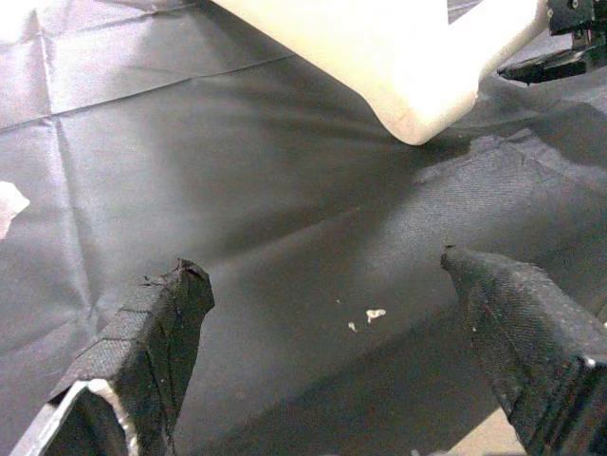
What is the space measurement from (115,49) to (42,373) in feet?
0.906

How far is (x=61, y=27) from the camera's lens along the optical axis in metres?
0.344

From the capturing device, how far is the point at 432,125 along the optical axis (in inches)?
8.85

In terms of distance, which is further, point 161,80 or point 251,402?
point 161,80

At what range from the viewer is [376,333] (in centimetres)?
17.0

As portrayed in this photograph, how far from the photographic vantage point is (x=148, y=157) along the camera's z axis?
0.838ft

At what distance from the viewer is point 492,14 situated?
221mm

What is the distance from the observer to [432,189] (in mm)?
228

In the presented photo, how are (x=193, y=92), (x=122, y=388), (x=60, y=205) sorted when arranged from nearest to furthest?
(x=122, y=388) < (x=60, y=205) < (x=193, y=92)

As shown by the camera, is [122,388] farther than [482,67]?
No

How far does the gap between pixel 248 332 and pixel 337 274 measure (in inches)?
2.01

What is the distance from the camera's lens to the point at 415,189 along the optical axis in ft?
0.748

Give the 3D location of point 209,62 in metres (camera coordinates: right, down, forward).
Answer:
(-0.081, -0.139, 0.314)

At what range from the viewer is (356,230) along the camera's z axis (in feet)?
0.683

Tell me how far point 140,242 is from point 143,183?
0.162 feet

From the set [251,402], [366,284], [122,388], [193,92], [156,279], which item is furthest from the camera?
[193,92]

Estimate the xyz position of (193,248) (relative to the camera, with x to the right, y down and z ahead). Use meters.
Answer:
(-0.061, 0.010, 0.204)

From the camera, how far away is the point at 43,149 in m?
0.254

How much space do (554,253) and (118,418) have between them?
211mm

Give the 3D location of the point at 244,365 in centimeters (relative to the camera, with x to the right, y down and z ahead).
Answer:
(-2.7, 5.7, 16.1)

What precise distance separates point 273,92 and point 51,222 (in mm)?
172

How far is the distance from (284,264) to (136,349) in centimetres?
12.9

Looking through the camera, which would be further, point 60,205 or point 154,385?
point 60,205
